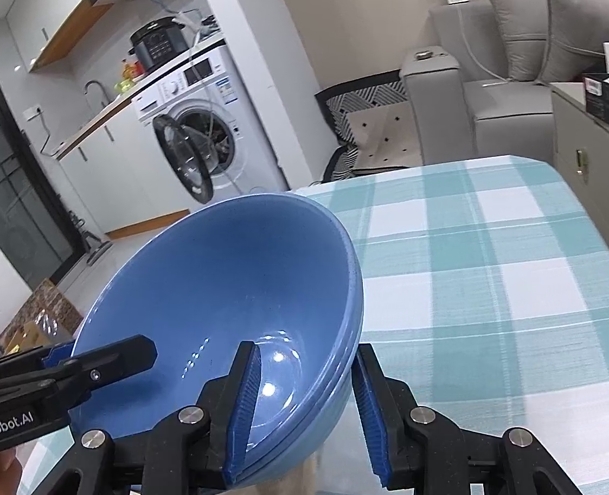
Q: What's the range from the camera to the spot at (475, 10)? Answer in a sentence.
A: The camera sees the spot at (475, 10) at a depth of 41.6 inches.
Q: Which is closest to the camera between the spot at (475, 45) and the spot at (552, 444)? Answer in a sentence.
A: Between the spot at (475, 45) and the spot at (552, 444), the one that comes first in depth is the spot at (552, 444).
Q: Please report the distance between the lens and the spot at (230, 42). Answer in a sentence.
A: Looking through the camera, the spot at (230, 42) is about 46.1 inches away.
Q: Range to the spot at (334, 39)? Answer in a sentence.
A: The spot at (334, 39) appears at a camera distance of 59.6 inches.
Q: hey which is further back, the spot at (292, 435) or the spot at (368, 34)
Answer in a sentence.
A: In terms of distance to the camera, between the spot at (292, 435) and the spot at (368, 34) the larger belongs to the spot at (368, 34).
